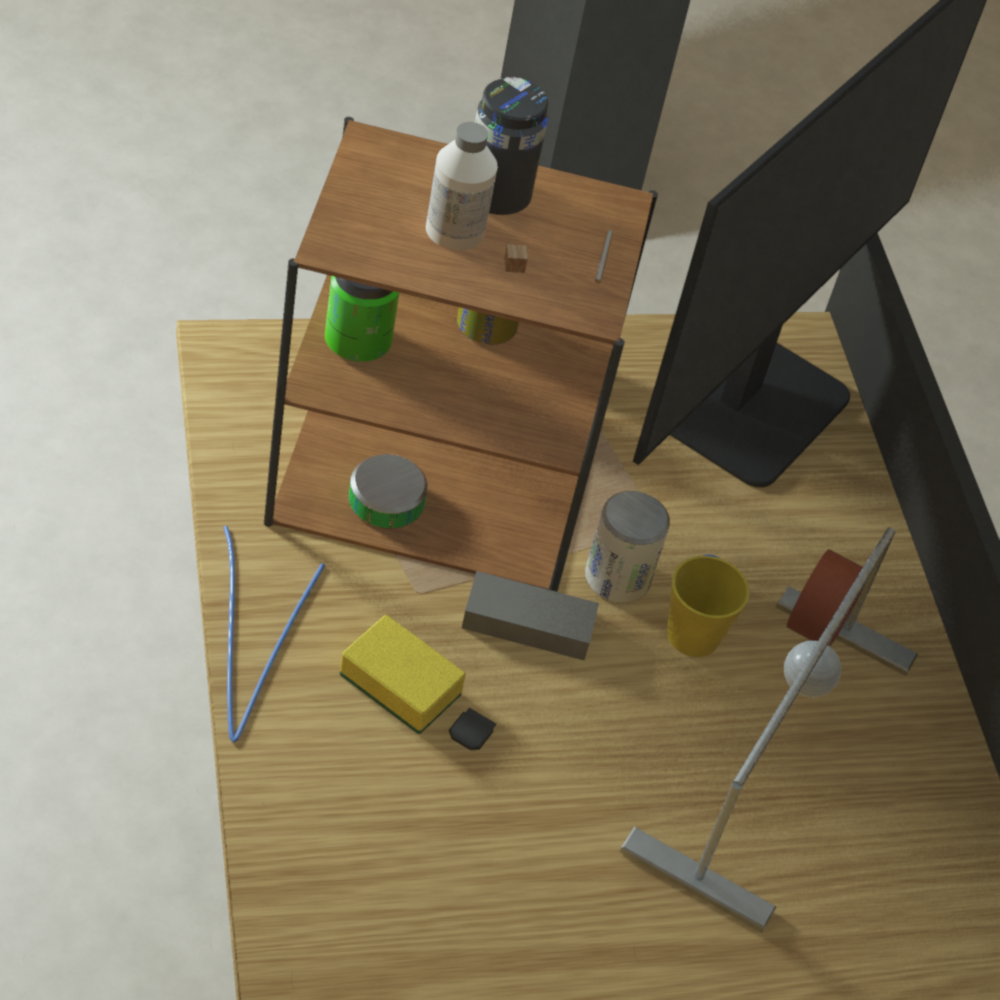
camera proximity the block at (515, 258) vs the spot at pixel (689, 250) ... the block at (515, 258)
farther-by the spot at pixel (47, 288) vs the monitor at (795, 253) ... 1.20 m
camera depth of the spot at pixel (409, 723) ... 2.16 m
depth at the can at (388, 491) ... 2.31 m
camera depth of the spot at pixel (440, 526) ... 2.33 m
estimated 3D distance, the block at (515, 258) to the monitor at (795, 253) ... 0.40 m
distance from the spot at pixel (440, 526) to the can at (388, 491) ... 0.07 m
distance from the spot at pixel (689, 250) to the spot at pixel (47, 288) ... 1.13 m
